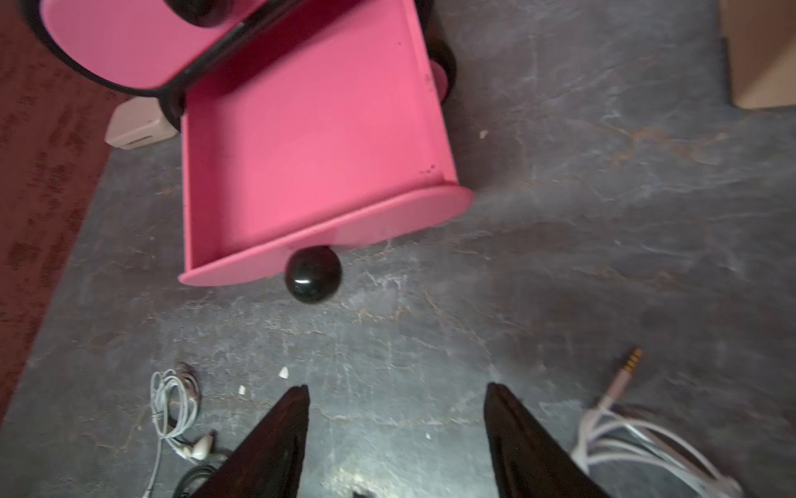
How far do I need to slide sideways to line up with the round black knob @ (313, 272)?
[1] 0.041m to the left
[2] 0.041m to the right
1
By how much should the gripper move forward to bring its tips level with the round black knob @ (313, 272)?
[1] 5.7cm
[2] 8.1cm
1
